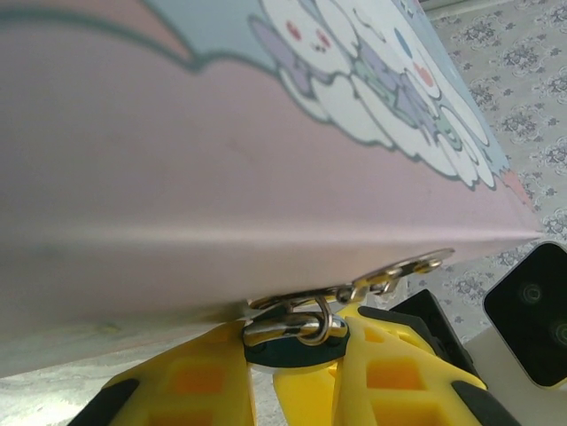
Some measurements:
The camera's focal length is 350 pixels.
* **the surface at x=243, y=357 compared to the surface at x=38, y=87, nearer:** the surface at x=38, y=87
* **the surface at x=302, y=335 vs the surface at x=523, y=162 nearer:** the surface at x=302, y=335
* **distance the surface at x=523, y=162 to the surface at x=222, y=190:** 67 cm
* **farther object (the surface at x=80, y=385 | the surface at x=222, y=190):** the surface at x=80, y=385
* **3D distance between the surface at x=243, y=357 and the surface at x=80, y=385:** 11 cm
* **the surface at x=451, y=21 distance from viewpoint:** 64 cm
